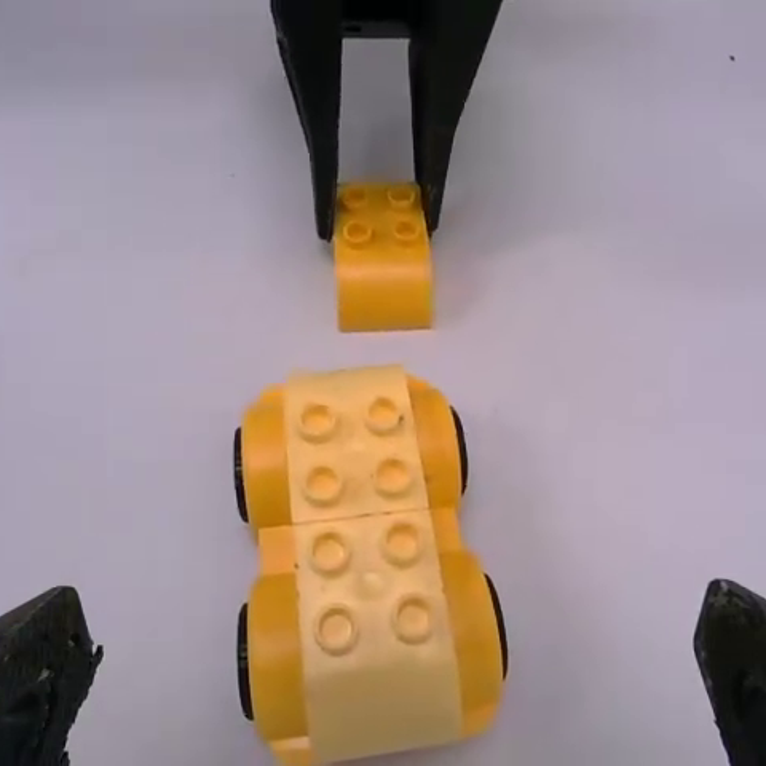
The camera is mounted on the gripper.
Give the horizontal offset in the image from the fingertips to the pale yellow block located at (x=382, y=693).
0.1 in left
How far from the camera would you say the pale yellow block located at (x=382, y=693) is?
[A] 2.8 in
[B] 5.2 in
B
